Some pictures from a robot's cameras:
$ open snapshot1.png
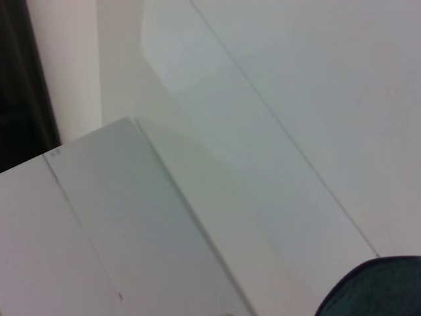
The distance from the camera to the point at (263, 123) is 2.8 ft.
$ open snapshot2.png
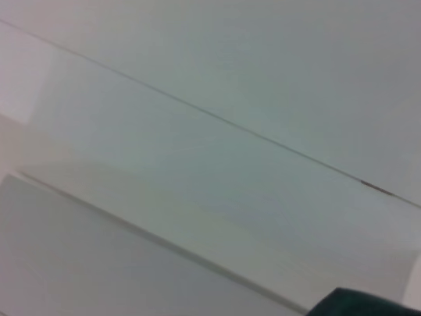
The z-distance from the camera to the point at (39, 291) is 4.7 ft.
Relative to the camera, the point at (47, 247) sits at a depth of 4.8 ft.
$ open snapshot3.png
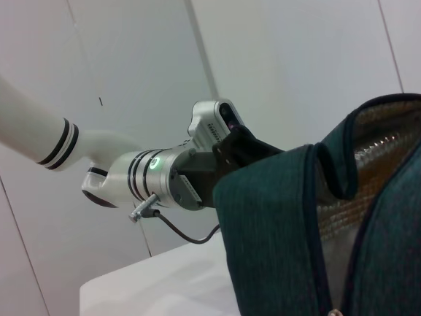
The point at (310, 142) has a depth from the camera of 3.4 ft.
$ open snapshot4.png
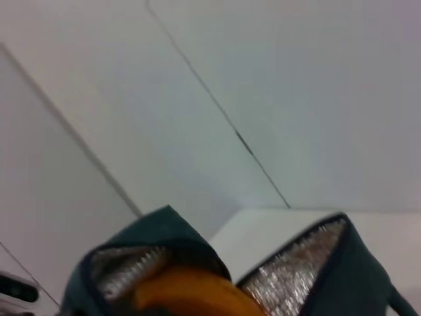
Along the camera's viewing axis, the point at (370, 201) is 1.6 ft out.
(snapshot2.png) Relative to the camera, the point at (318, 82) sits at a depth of 1.7 ft.
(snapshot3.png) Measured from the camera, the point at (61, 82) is 4.8 ft away.
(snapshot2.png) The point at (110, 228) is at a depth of 4.8 ft.
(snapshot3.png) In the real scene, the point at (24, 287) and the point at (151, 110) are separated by 2.4 ft, point to point.
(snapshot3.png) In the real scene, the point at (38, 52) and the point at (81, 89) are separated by 0.6 ft, point to point.
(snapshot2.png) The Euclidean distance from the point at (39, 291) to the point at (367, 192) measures 3.7 ft.
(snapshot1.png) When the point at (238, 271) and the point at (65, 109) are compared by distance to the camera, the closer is the point at (238, 271).
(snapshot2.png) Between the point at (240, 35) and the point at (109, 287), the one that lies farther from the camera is the point at (109, 287).
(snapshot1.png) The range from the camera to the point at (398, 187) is 2.0 ft.
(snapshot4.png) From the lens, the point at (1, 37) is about 3.8 ft away.
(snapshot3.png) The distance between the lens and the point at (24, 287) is 4.8 ft.
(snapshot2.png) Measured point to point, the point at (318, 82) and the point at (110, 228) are 3.6 ft apart.
